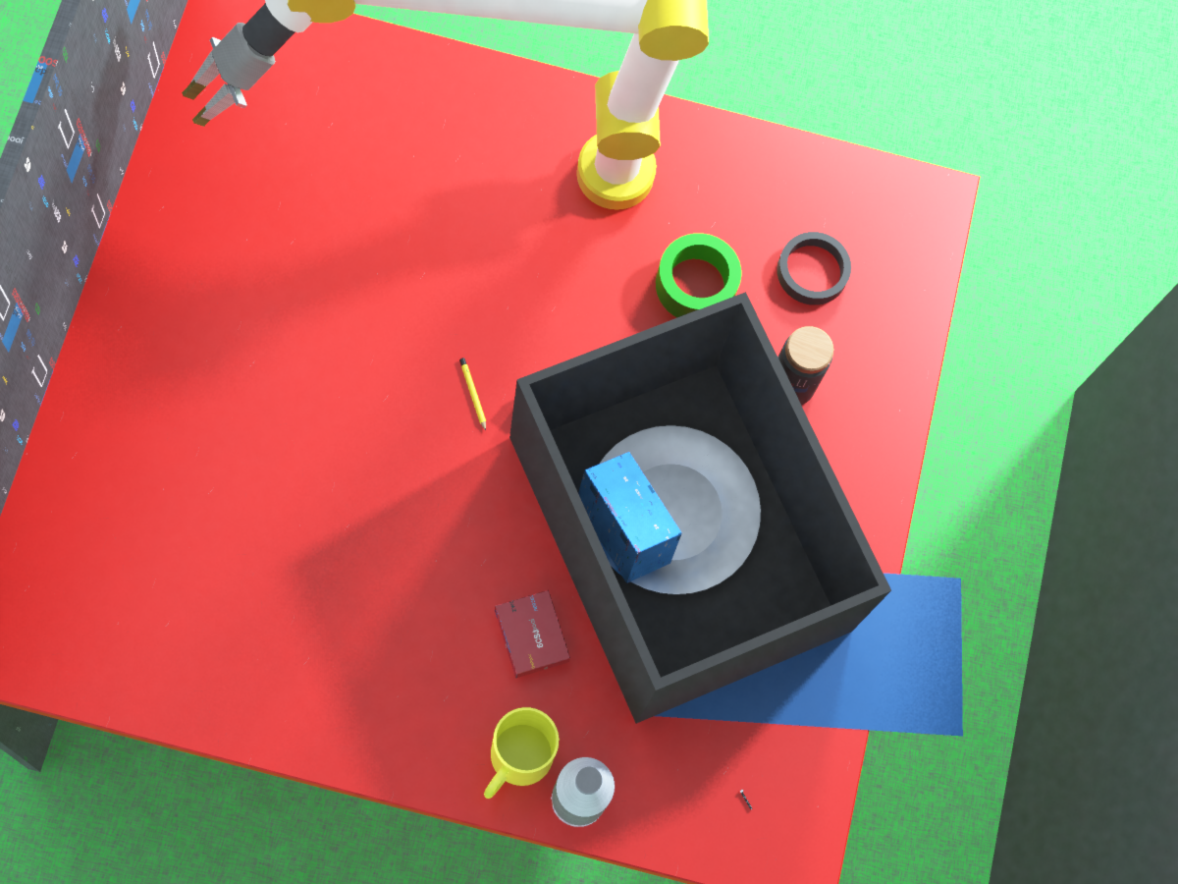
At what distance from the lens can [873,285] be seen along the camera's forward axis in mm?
2566

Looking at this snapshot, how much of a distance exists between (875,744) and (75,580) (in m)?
1.315

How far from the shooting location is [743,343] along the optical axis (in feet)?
7.729

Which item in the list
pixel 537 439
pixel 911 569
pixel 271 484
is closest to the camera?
pixel 537 439

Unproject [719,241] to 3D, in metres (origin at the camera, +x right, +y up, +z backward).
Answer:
(0.171, 0.264, -2.515)

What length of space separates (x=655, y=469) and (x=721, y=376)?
15.7 centimetres

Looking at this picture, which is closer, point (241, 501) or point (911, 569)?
point (241, 501)

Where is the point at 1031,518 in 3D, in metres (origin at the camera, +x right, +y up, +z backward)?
(0.732, -0.126, -3.170)

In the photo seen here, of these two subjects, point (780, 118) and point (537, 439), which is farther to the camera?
point (780, 118)

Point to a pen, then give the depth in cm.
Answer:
[473, 392], 246.6 cm

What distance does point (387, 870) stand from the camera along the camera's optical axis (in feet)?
9.555

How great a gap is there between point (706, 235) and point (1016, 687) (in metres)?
1.022

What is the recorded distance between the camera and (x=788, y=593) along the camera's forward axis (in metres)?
2.420

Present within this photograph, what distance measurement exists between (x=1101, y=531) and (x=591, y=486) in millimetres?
919

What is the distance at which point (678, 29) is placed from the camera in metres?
2.141

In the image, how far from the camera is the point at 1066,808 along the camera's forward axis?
2671 mm

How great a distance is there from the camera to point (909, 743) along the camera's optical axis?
9.963 feet

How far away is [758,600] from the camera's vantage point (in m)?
2.414

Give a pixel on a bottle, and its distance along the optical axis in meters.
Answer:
(582, 792), 2.168 meters
